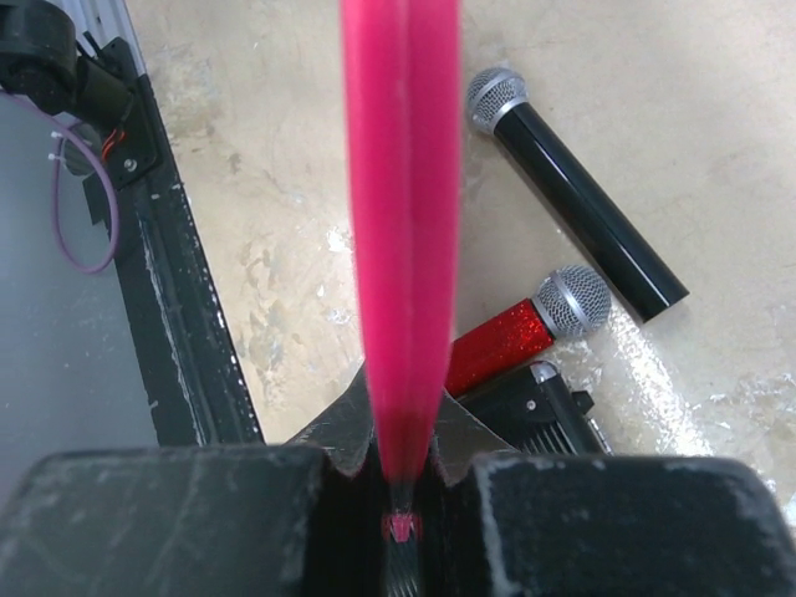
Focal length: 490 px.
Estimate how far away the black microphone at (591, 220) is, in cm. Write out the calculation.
Real size ≈ 22.2 cm
Edge pixels: (477, 75), (662, 311)
Size in the image = √((662 - 477)² + (311 - 75)²) = 300 px
Distance from the camera = focal length × real size / size in the image = 490 × 22.2 / 300 = 36.3 cm
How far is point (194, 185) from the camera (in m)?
0.53
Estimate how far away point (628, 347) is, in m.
0.35
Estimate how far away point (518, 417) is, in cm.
31.1
